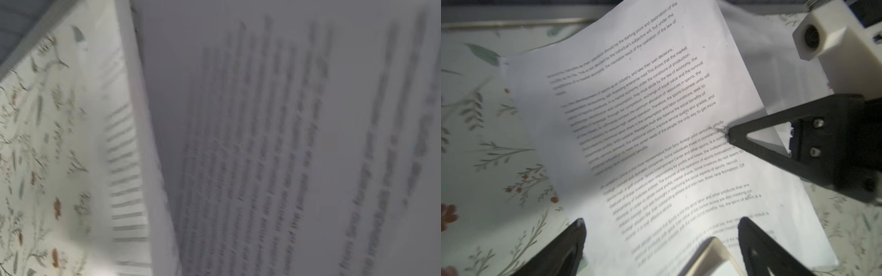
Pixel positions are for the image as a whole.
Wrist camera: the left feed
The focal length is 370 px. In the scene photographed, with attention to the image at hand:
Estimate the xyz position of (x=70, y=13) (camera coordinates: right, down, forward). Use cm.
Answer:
(-11.6, -8.8, 28.0)

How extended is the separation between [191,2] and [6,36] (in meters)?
0.379

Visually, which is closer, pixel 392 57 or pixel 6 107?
pixel 392 57

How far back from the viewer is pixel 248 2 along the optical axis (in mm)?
148

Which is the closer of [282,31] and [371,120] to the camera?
[371,120]

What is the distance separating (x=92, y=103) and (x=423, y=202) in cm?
20.6

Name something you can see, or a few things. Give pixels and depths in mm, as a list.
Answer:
- sheet (327, 195): 118 mm
- files (128, 206): 203 mm

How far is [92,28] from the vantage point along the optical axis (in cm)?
25.0

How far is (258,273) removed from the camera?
0.444ft

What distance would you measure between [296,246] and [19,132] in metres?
0.352

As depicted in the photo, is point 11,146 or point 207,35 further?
point 11,146

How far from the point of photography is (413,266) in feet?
0.325

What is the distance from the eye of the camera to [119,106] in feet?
0.712

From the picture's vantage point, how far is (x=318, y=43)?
4.91 inches

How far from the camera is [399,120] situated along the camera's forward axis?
0.344 feet

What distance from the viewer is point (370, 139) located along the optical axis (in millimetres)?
110

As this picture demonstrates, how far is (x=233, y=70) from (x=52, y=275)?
24.5cm

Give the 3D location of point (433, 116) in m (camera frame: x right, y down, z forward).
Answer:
(0.052, -0.004, 0.099)
